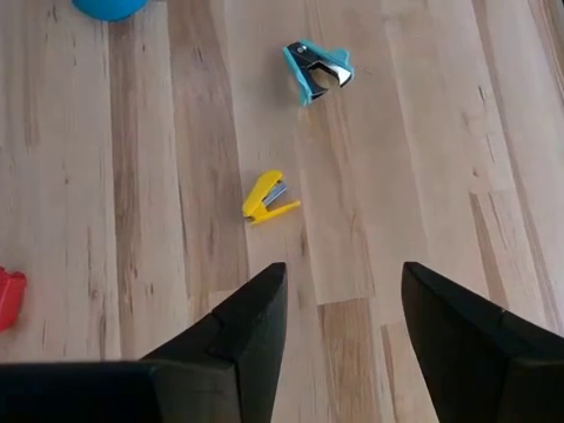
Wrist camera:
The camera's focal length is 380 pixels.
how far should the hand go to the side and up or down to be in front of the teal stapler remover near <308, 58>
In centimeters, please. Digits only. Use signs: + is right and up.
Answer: -1.5, 6.4
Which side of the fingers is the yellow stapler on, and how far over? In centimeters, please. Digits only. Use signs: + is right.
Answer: -4.3
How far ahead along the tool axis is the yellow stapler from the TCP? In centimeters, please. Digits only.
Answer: 16.0
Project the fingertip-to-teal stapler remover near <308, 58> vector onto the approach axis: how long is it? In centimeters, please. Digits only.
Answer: 22.2
